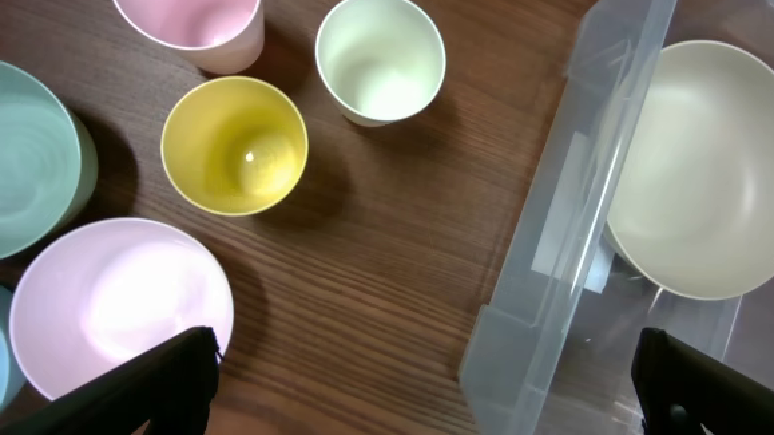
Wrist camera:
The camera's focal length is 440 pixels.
1. Aligning with the container at (x=765, y=2). Lateral correction? Vertical correction? Use meters. Round it.
right by 0.25, then up by 0.06
2. Check whether the pale green bowl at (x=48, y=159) sits less than 0.1 m away from the jaw tips. Return a boolean.
False
3. how much to nudge the hand left or right for the yellow cup
Use meters. Round it.
left by 0.14
4. the depth at the yellow cup? Use meters. Round it.
0.31
